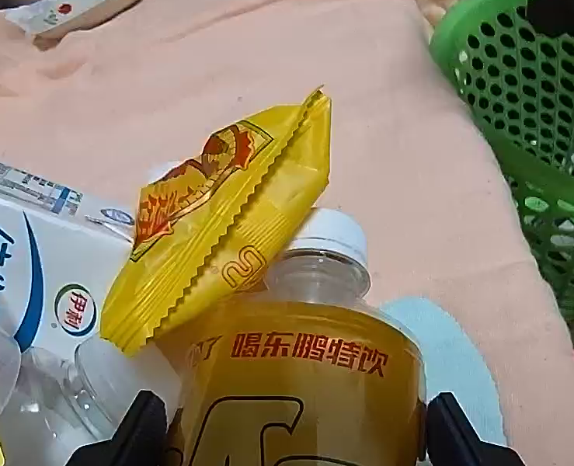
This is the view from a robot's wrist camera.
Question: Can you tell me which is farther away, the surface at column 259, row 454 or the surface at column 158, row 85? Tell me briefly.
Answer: The surface at column 158, row 85 is farther.

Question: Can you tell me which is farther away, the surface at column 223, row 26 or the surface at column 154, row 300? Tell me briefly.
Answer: The surface at column 223, row 26 is farther.

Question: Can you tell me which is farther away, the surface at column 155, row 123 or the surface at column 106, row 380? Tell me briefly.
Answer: The surface at column 155, row 123 is farther.

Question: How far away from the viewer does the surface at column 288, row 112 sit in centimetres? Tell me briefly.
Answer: Roughly 13.2cm from the viewpoint.

